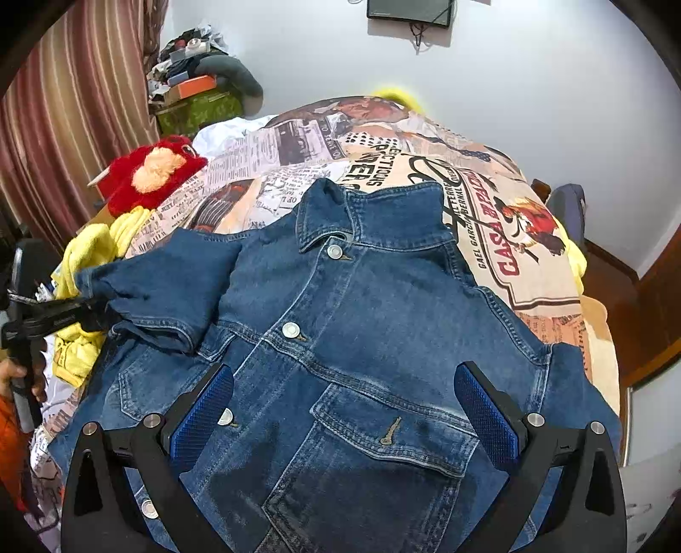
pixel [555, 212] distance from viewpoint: 103 centimeters.
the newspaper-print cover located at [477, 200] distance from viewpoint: 36 centimeters.
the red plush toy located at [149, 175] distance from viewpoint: 47 centimeters.
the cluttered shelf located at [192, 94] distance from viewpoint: 97 centimeters.
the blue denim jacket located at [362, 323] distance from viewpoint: 24 centimeters.
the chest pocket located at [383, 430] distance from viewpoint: 17 centimeters.
